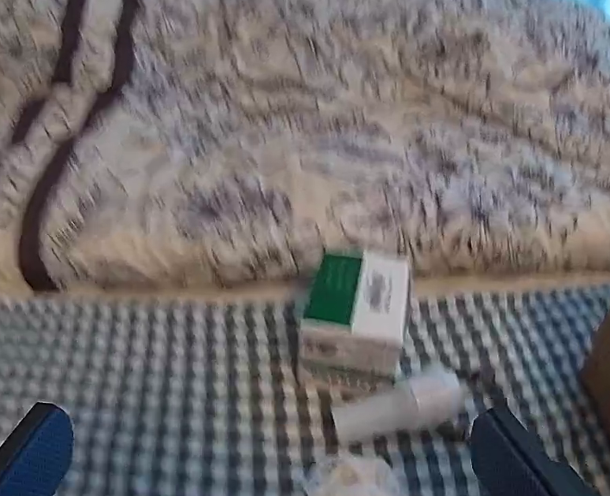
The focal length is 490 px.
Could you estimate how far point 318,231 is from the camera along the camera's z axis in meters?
0.449

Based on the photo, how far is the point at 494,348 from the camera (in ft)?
1.337

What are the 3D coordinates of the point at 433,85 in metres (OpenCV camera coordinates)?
(0.183, -0.230, 0.646)

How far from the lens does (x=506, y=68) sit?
0.605 meters

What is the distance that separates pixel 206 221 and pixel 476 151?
32.2 centimetres

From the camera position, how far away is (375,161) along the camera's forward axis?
51.2 centimetres

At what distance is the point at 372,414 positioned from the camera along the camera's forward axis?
33.2 centimetres

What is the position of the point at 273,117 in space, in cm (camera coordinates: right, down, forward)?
(-4.0, -17.2, 62.4)

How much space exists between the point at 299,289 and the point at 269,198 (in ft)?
0.304

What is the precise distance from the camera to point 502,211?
1.559ft

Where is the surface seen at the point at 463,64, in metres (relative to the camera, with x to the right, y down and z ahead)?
(0.226, -0.259, 0.626)

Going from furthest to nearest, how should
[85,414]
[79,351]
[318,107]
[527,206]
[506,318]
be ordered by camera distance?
[318,107]
[527,206]
[506,318]
[79,351]
[85,414]

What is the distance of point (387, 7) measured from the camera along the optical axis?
68.2 cm

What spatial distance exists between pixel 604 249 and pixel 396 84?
37.0 centimetres

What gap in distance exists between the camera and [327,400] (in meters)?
0.373

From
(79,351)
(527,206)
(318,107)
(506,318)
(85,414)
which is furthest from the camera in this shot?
(318,107)

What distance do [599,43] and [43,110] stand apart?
843 mm

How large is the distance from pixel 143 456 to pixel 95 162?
339 mm

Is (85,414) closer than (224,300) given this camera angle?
Yes

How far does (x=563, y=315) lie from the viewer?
43.5 cm

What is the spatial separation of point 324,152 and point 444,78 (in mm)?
253

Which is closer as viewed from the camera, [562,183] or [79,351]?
[79,351]

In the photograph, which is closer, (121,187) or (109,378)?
(109,378)
